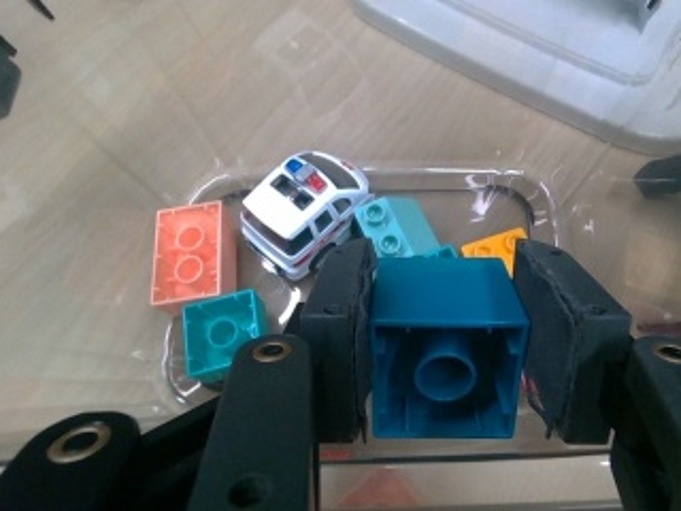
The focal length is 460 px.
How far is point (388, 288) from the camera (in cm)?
10.5
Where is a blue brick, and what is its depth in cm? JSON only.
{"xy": [450, 324], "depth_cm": 9.1}
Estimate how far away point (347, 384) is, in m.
0.079
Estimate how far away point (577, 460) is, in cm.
20.5
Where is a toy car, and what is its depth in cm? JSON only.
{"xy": [303, 203], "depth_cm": 20.0}
